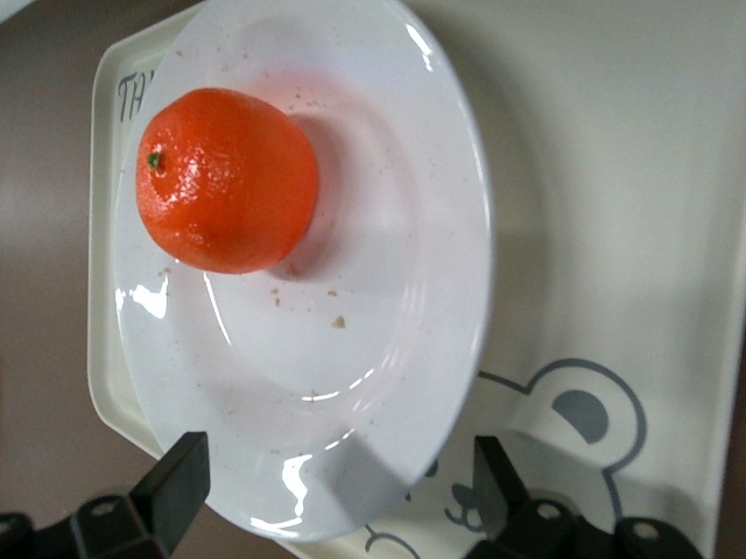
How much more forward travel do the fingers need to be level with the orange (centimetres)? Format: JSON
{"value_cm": 0.8}
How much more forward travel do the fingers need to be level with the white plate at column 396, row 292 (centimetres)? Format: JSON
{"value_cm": 1.8}
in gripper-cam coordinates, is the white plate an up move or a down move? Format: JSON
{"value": "up"}
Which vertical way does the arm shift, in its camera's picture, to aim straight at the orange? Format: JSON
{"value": "up"}
